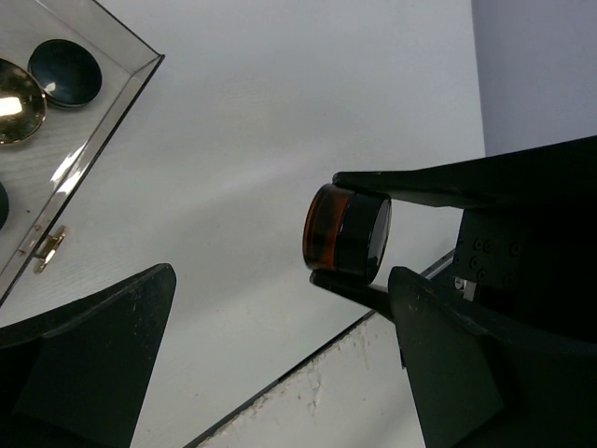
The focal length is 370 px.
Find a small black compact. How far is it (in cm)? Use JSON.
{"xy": [65, 69], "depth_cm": 25.6}
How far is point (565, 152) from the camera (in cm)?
12.8
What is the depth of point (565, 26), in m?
0.584
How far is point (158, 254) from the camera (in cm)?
34.6
